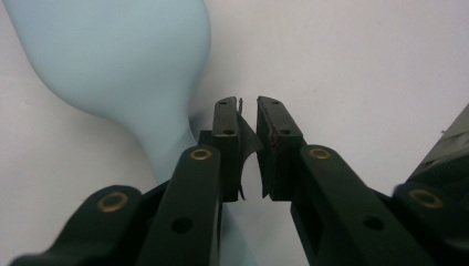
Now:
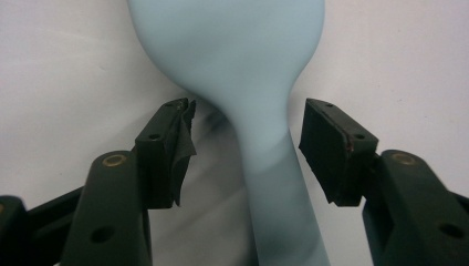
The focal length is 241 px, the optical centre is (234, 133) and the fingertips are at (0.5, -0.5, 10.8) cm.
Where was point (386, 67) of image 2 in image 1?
[298, 61]
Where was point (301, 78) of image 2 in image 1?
[211, 84]
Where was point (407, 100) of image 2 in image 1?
[322, 89]
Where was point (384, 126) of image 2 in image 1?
[302, 118]
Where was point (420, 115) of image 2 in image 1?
[336, 102]
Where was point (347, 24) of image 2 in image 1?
[256, 27]
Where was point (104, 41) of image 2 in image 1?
[25, 78]
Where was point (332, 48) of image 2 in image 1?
[244, 51]
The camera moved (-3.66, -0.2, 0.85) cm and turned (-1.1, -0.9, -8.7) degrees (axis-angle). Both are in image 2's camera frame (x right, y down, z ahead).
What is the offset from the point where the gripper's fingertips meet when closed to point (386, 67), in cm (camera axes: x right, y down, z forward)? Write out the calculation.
In image 1: (298, 61)
Lens distortion: small
Without the rotation = (298, 61) rotated by (1.1, 0.9, 8.7) degrees = (313, 67)
Parallax in x = 313 - 386 = -73 px
Pixels from centre = 313 - 234 = 79 px
Depth = (focal length * move right - pixels from centre * move ahead) / parallax = (241 * (-3.66) - 79 * 0.85) / (-73) = (-882.06 - 67.15) / (-73) = -949.21 / (-73) = 13.0 cm
Right of the camera = (x - centre x) * depth / focal length = (386 - 234) * 13.0 / 241 = 8.2 cm
Down from the camera = (y - centre y) * depth / focal length = (67 - 133) * 13.0 / 241 = -3.6 cm
From the fingertips = (right, down, depth) - fingertips = (8.2, -3.6, 13.0) - (0.5, -0.5, 10.8) = (7.7, -3.1, 2.2) cm
Between the fingers? no
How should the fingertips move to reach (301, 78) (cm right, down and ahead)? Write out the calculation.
In image 1: (211, 84)
Lens distortion: small
Without the rotation = (211, 84) rotated by (1.1, 0.9, 8.7) degrees = (223, 77)
Parallax in x = 223 - 301 = -78 px
Pixels from centre = 223 - 234 = -11 px
Depth = (focal length * move right - pixels from centre * move ahead) / parallax = (241 * (-3.66) - (-11) * 0.85) / (-78) = (-882.06 - (-9.35)) / (-78) = -872.71 / (-78) = 11.2 cm
Right of the camera = (x - centre x) * depth / focal length = (301 - 234) * 11.2 / 241 = 3.1 cm
Down from the camera = (y - centre y) * depth / focal length = (78 - 133) * 11.2 / 241 = -2.6 cm
From the fingertips = (right, down, depth) - fingertips = (3.1, -2.6, 11.2) - (0.5, -0.5, 10.8) = (2.6, -2.1, 0.4) cm
Between the fingers? no
